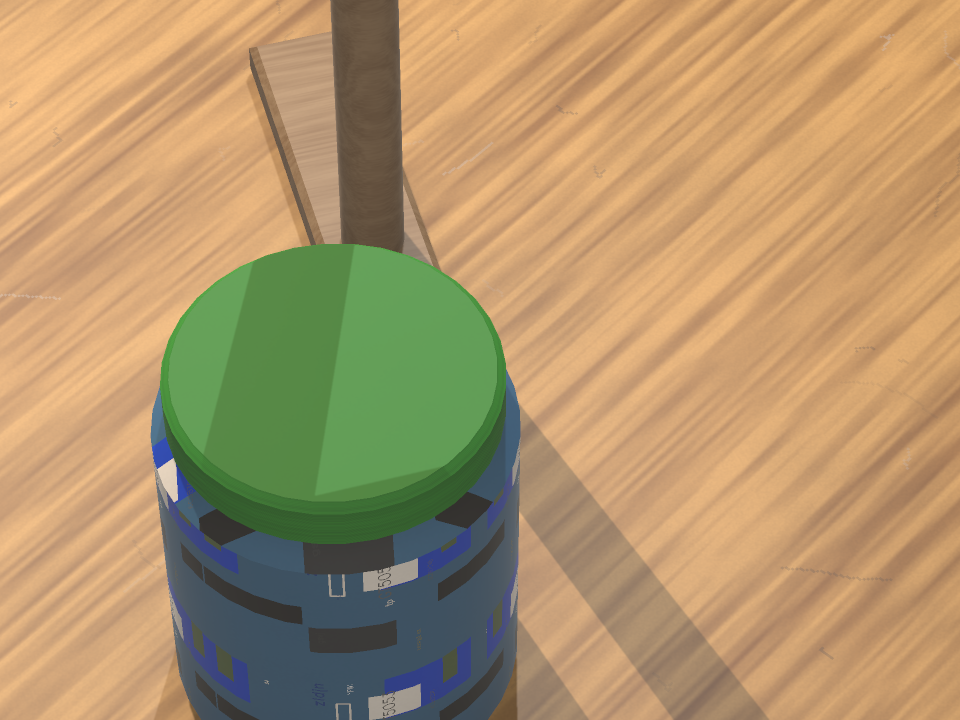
The surface at (x=307, y=385) sits 31.0 in from the camera.
The jar at (x=339, y=492) sits 30.2 in from the camera.
The surface at (x=387, y=526) sits 30.5 in from the camera.
The surface at (x=257, y=536) sits 30.7 in from the camera.
The surface at (x=602, y=501) sits 35.7 in from the camera.
